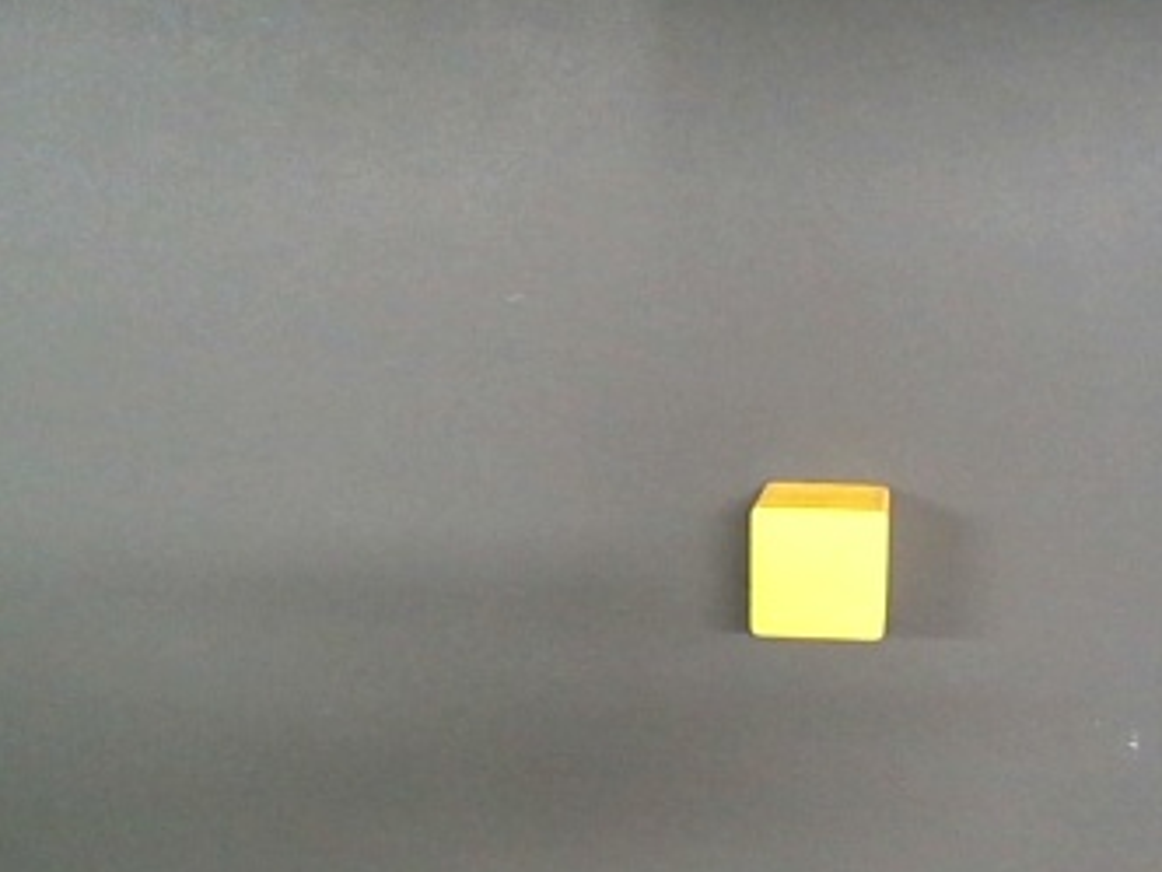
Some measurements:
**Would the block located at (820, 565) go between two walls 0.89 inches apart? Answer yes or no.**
No.

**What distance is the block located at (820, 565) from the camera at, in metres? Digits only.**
0.504

